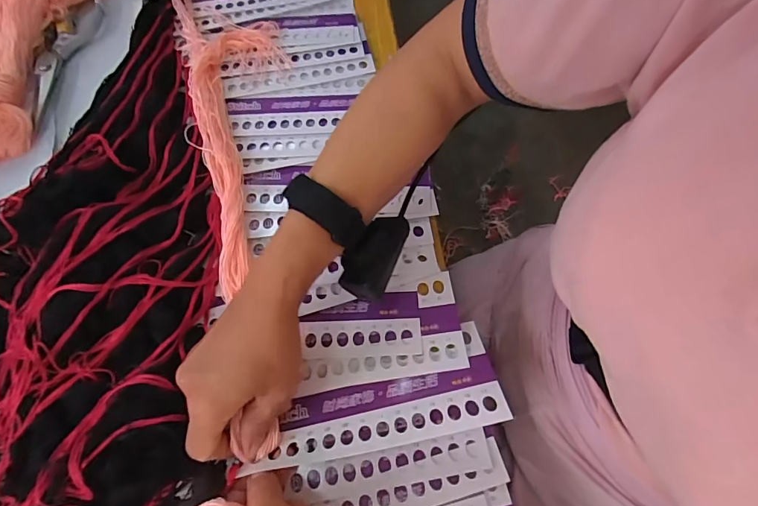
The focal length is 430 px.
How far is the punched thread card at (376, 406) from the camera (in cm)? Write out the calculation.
Edges: (243, 470), (507, 408)
Real span ≈ 20.4 cm
Span in pixels = √((507 − 243)² + (470 − 408)²) = 271 px
Distance from the camera = focal length × real span ÷ span in pixels = 430 × 20.4 ÷ 271 = 32.4 cm
